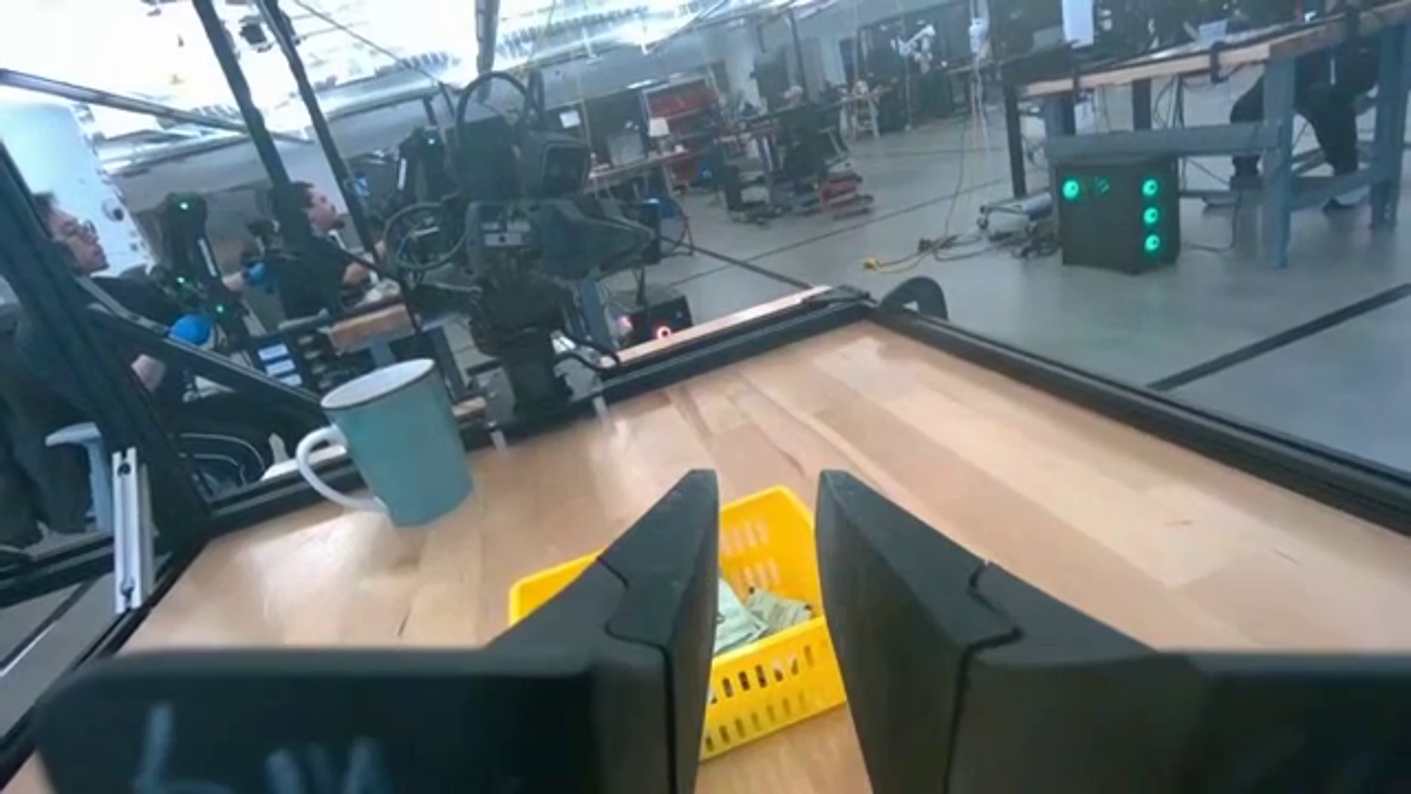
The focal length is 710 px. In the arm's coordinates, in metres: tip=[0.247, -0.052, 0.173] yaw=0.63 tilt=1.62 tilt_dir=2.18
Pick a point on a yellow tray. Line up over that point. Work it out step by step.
Yellow tray: at (777, 680)
Spot straight below the gripper: below the picture
Offset right in the picture ≈ -0.019 m
Offset up in the picture ≈ 0.139 m
Picture right, in the arm's axes = (cos(yaw), sin(yaw)) = (cos(0.63), sin(0.63)) = (0.808, 0.589)
Picture up, in the arm's axes = (-sin(yaw), cos(yaw)) = (-0.589, 0.808)
Move = offset right * picture right + offset up * picture up = -0.019 * (0.808, 0.589) + 0.139 * (-0.589, 0.808) = (-0.097, 0.101) m
Goal = tip + move = (0.247, -0.052) + (-0.097, 0.101) = (0.150, 0.049) m
Distance to move = sqrt((-0.097)^2 + 0.101^2) = 0.140 m
Lined up to begin with (within 0.02 m)? 0.140 >= 0.02, so no
